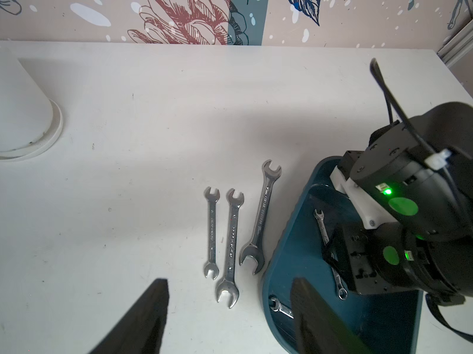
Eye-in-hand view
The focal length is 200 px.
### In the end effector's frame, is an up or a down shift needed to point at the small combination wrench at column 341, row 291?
down

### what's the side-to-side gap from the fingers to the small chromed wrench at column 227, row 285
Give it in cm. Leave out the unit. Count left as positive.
0.6

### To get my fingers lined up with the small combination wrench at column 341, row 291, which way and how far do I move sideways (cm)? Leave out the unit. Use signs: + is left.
-15.4

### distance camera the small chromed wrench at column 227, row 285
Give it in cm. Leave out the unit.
26.7

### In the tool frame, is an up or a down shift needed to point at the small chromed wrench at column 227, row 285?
down

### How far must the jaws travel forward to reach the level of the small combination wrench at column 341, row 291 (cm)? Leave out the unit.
11.6

